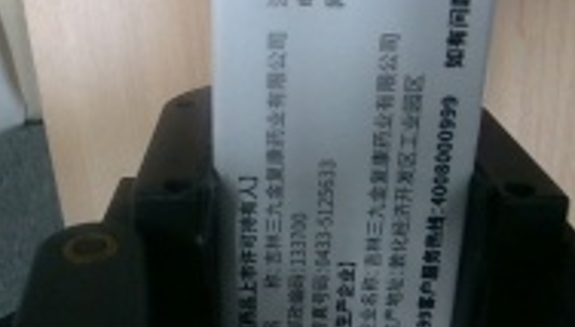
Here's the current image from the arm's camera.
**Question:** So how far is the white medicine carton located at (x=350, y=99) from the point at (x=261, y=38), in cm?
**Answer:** 1.2 centimeters.

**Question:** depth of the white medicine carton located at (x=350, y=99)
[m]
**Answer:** 0.077 meters.

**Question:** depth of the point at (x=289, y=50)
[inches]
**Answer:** 2.9 inches.

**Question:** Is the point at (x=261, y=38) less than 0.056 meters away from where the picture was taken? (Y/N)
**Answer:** N.

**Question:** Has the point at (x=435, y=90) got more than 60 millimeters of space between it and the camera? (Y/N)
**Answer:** Y.

